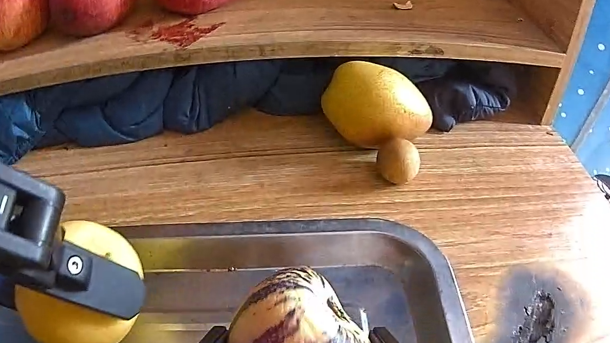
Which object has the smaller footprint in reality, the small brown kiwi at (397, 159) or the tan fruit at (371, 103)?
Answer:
The small brown kiwi
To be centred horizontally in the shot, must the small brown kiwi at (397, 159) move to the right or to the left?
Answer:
Left
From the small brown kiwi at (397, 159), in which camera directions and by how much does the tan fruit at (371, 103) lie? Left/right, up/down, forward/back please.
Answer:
Left: 0.015 metres / up: 0.034 metres / forward: 0.001 metres
